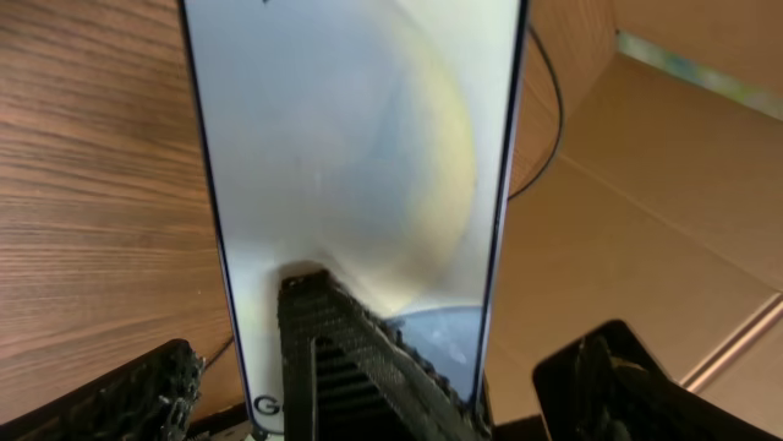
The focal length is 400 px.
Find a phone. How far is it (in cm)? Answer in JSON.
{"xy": [357, 91], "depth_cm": 8.6}
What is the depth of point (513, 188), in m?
0.80
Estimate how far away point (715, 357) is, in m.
0.64
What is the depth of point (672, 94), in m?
0.69
